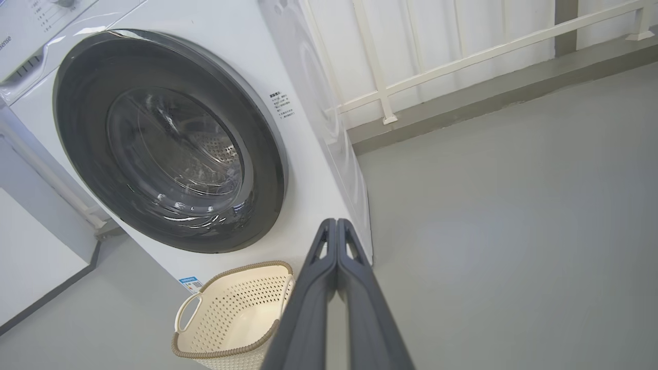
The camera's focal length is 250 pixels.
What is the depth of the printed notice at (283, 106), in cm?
38.4
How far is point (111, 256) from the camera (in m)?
1.350
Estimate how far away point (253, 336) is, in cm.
59.6
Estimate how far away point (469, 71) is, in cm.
106.6
